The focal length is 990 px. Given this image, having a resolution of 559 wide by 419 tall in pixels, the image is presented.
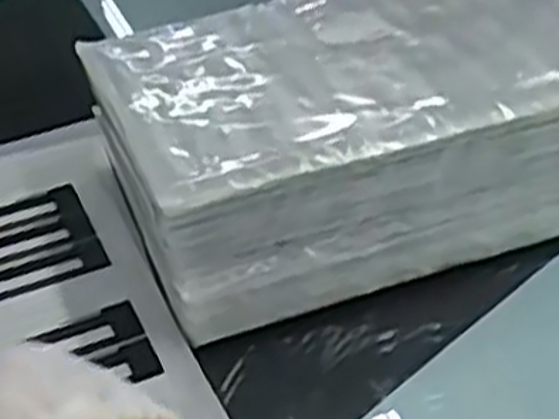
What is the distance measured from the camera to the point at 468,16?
1.838 ft

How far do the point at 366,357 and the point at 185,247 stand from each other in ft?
0.412

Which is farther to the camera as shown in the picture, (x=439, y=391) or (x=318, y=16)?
(x=318, y=16)

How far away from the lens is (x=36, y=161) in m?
0.667

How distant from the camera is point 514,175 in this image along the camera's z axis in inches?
19.71

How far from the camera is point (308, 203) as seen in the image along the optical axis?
465mm

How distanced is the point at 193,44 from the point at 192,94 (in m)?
0.060

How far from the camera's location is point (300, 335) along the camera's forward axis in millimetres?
507

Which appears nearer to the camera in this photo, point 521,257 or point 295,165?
point 295,165

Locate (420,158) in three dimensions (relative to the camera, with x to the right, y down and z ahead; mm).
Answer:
(67, -24, 472)

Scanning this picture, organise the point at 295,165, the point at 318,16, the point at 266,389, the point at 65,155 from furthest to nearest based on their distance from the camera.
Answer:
the point at 65,155
the point at 318,16
the point at 266,389
the point at 295,165

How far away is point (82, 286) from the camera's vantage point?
0.538 m

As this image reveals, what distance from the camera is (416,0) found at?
0.592 metres

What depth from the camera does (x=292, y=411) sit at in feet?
1.701

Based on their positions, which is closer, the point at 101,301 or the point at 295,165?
the point at 295,165

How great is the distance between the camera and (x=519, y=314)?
0.512 meters

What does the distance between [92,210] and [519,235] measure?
233 mm

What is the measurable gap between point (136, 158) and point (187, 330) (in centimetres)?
8.8

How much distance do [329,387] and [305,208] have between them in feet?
0.363

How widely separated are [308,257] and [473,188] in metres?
0.090

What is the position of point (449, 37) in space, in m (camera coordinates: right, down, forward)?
(0.091, -0.093, 0.537)

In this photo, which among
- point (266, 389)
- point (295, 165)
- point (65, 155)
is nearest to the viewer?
point (295, 165)

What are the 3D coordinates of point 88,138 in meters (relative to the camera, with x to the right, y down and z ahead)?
(-0.128, -0.048, 0.661)
